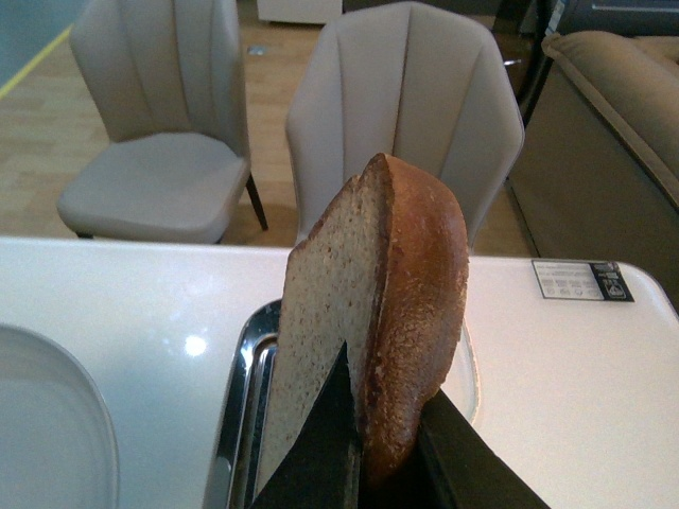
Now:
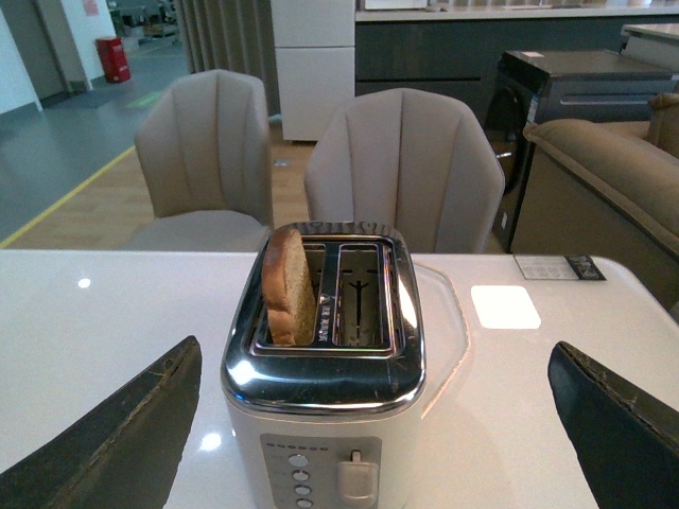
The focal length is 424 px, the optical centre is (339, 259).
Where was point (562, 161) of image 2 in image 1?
[584, 90]
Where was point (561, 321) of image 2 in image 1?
[580, 361]
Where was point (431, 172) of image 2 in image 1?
[437, 117]
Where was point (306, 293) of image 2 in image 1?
hidden
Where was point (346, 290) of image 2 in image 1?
hidden
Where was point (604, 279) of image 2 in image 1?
[631, 300]
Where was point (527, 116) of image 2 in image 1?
[550, 20]
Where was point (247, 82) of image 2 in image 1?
out of view
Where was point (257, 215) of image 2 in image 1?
[231, 143]
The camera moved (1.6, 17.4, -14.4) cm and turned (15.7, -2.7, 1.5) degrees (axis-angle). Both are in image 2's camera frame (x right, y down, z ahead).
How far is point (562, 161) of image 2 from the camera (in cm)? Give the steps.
In image 1: (584, 90)
Lens distortion: small
Without the rotation = (584, 90) rotated by (-15.7, 2.7, -1.5) degrees = (590, 205)
Disparity in y = 205 - 161 = 44 px
Pixels from centre = 205 - 259 = -54 px
Depth = (focal length × move down - pixels from centre × move ahead) / disparity = (424 × 17.4 - (-54) × (-14.4)) / 44 = (7377.6 - 777.6) / 44 = 6600 / 44 = 150.0 cm
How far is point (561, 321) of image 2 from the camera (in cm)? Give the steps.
In image 1: (580, 361)
Lens distortion: small
Without the rotation = (580, 361) rotated by (-15.7, 2.7, -1.5) degrees = (642, 494)
Disparity in y = 494 - 321 = 173 px
Pixels from centre = 494 - 259 = 235 px
Depth = (focal length × move down - pixels from centre × move ahead) / disparity = (424 × 17.4 - 235 × (-14.4)) / 173 = (7377.6 - (-3384)) / 173 = 10761.6 / 173 = 62.2 cm
